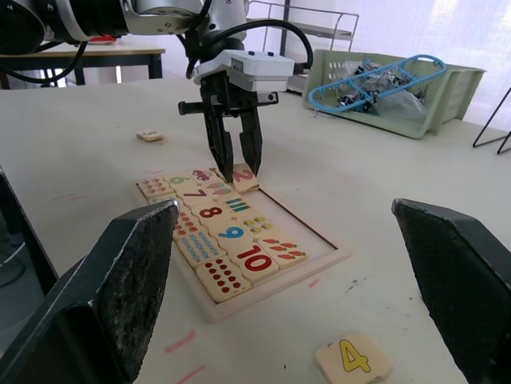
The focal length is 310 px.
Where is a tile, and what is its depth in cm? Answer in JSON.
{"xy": [220, 276], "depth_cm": 22.2}
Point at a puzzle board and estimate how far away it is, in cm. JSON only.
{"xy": [274, 270], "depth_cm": 23.1}
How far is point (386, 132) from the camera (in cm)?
55.0
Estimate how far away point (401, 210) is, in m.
0.094
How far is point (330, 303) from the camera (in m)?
0.214
